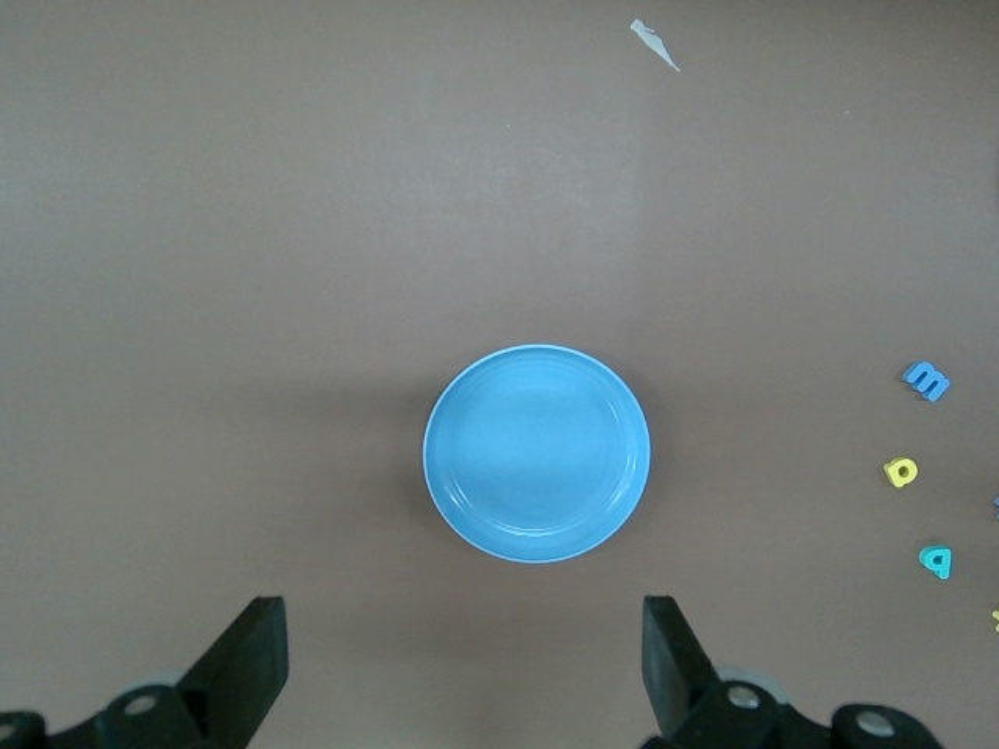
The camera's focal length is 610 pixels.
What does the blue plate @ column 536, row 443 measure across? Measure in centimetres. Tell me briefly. To fit around the blue plate @ column 536, row 443, the fingers should spread 19.5 centimetres.
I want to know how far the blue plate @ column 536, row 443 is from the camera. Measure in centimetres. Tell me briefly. Looking through the camera, the blue plate @ column 536, row 443 is about 53.9 centimetres away.
